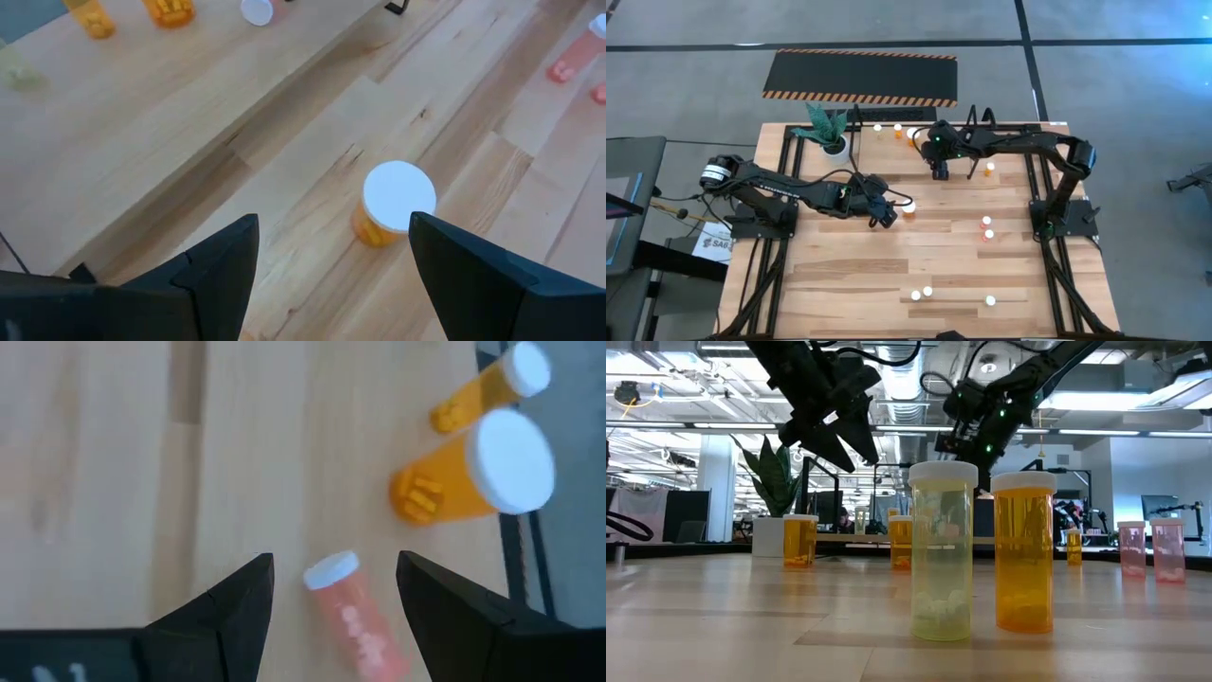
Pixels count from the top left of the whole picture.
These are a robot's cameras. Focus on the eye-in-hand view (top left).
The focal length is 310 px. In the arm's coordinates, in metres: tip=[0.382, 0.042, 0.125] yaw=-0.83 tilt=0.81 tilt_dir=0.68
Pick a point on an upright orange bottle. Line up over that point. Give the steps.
Upright orange bottle: pixel (393, 205)
Spot straight below the gripper: (310, 278)
Error right in the picture ≈ 0.047 m
Error up in the picture ≈ 0.033 m
Picture right, in the arm's axes = (cos(yaw), sin(yaw)) = (cos(-0.83), sin(-0.83)) = (0.675, -0.738)
Picture up, in the arm's axes = (-sin(yaw), cos(yaw)) = (0.738, 0.675)
Move = error right * picture right + error up * picture up = 0.047 * (0.675, -0.738) + 0.033 * (0.738, 0.675) = (0.056, -0.012) m
Goal = tip + move = (0.382, 0.042) + (0.056, -0.012) = (0.438, 0.030) m
Distance to move = sqrt(0.056^2 + (-0.012)^2) = 0.057 m
Lined up to begin with (within 0.02 m)? 0.057 >= 0.02, so no
